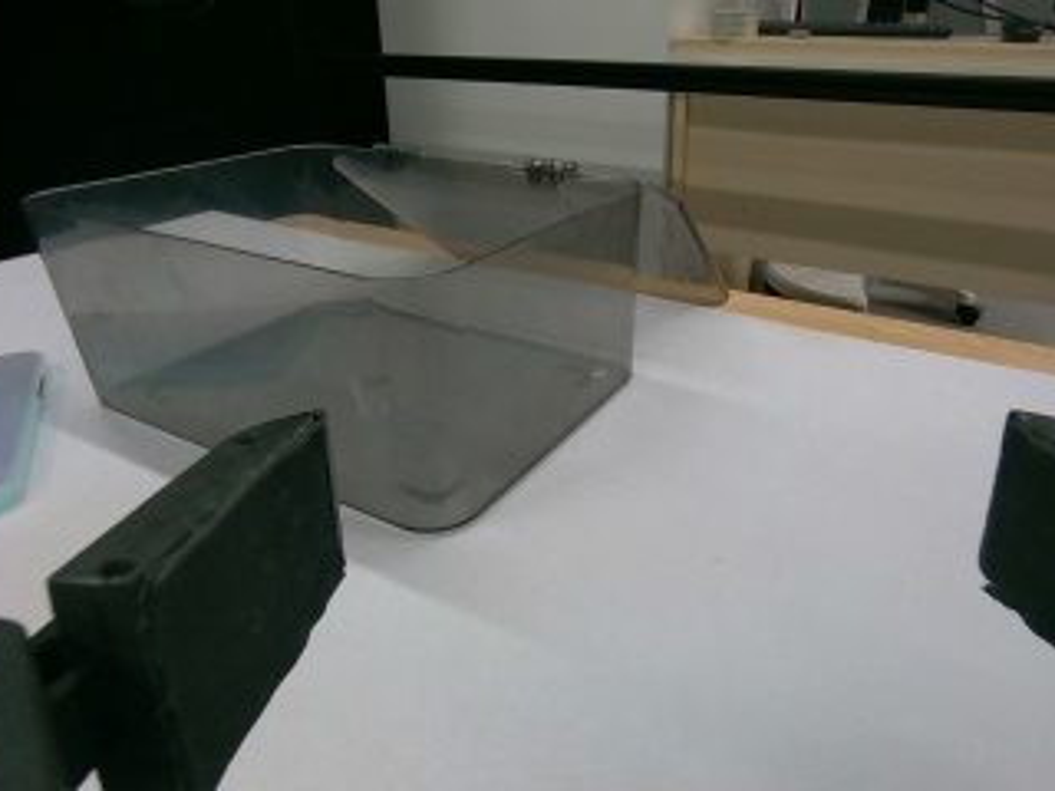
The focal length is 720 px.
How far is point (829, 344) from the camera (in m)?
0.408
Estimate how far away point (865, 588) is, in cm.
23.5
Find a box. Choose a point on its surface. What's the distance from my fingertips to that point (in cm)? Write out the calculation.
Where the fingertips would meet: at (652, 436), depth ≈ 11.2 cm
Box: at (384, 288), depth ≈ 21.4 cm
Forward = object depth - fingertip depth = 21.4 - 11.2 = 10.2 cm
Right of the fingertips ≈ -7.2 cm
Down from the fingertips ≈ -3.8 cm
Distance = √(forward² + right² + down²) = √(10.2² + (-7.2)² + (-3.8)²) = 13.1 cm
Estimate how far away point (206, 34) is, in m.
1.080
